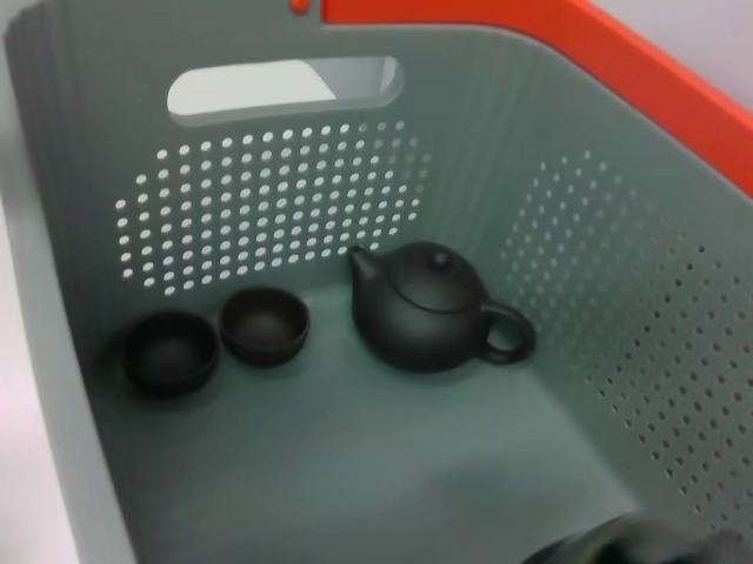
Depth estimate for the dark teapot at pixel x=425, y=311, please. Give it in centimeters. 37.7 cm
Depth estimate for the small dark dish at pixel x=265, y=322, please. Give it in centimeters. 38.9 cm
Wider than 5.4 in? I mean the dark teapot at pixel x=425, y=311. Nope
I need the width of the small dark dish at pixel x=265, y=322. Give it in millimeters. 47 mm
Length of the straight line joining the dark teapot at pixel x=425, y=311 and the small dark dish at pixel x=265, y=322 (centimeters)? 8.8 cm
